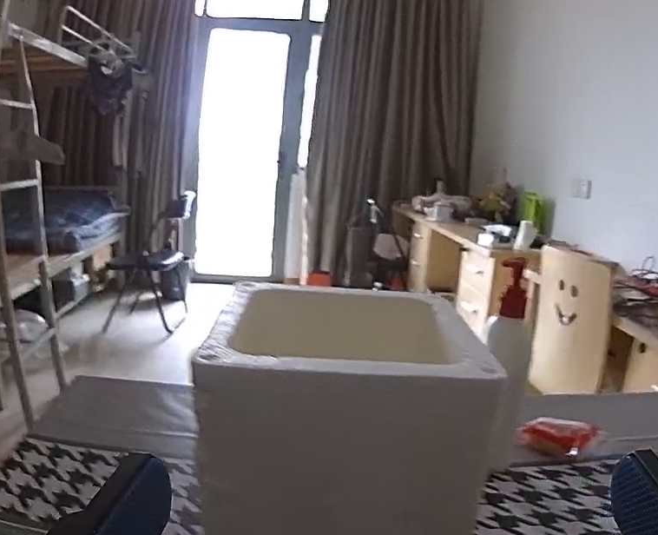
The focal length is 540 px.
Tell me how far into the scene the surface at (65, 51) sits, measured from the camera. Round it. 2.2 m
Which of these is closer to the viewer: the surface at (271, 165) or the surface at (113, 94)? The surface at (113, 94)
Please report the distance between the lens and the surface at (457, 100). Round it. 3.8 m
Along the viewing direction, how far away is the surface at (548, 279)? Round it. 1.4 m
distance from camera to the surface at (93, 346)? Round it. 2.6 m
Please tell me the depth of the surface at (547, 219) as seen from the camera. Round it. 2.6 m
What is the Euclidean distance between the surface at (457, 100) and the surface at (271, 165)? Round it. 1.5 m
